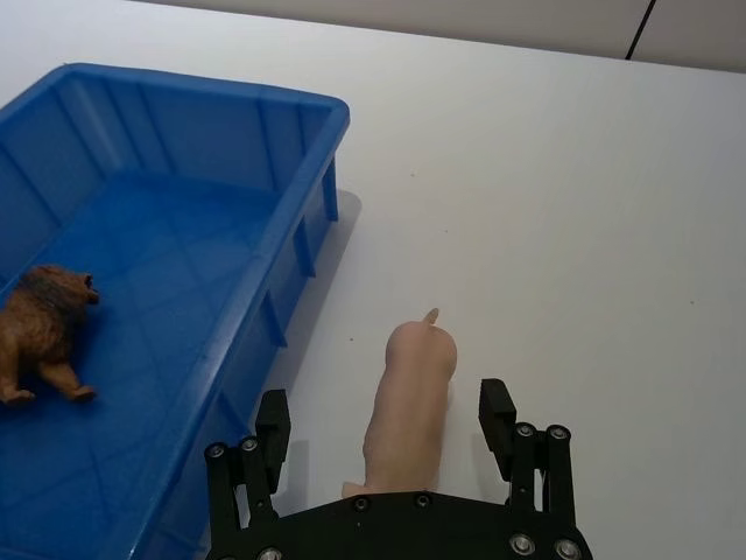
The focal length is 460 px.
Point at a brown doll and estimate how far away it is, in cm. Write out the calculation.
Location: (41, 328)
Endpoints: (49, 266), (49, 384)
Size in the image = 384 - 266 = 118 px
Real size ≈ 5.6 cm
Distance from the camera = focal length · real size / size in the image = 460 · 5.6 / 118 = 21.8 cm
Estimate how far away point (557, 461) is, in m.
0.141
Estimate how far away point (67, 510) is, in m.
0.186
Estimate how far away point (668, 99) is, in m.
0.382
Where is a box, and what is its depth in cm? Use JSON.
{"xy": [316, 111], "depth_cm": 24.8}
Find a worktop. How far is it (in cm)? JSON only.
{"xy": [560, 210], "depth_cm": 30.5}
